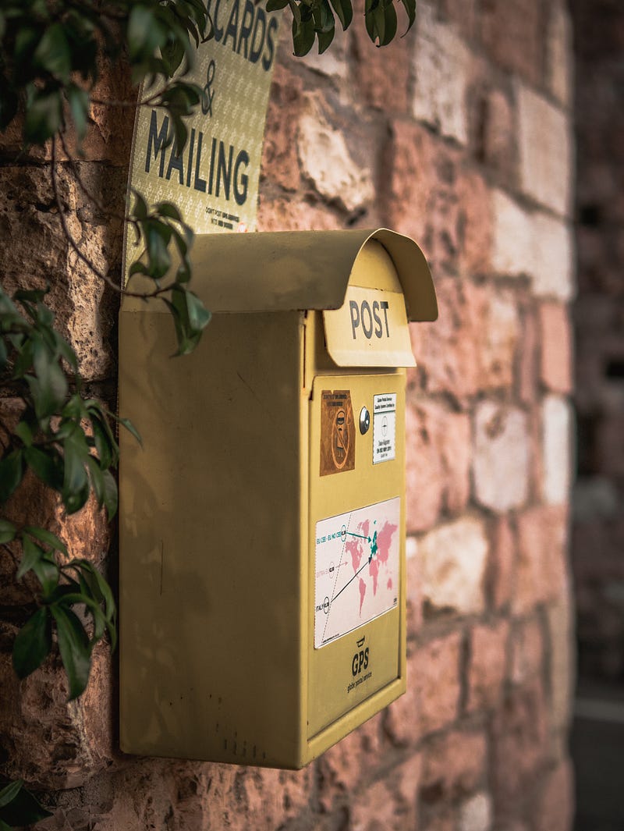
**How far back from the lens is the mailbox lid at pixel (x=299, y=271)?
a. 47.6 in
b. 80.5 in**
a

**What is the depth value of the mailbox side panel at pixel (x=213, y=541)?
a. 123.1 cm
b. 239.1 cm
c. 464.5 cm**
a

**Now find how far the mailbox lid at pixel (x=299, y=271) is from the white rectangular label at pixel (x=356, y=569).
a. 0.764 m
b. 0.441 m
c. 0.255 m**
c

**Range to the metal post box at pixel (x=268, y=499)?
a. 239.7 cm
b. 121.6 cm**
b

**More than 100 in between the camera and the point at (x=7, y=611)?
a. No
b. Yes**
a

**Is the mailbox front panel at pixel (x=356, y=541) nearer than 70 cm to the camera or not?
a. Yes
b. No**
b

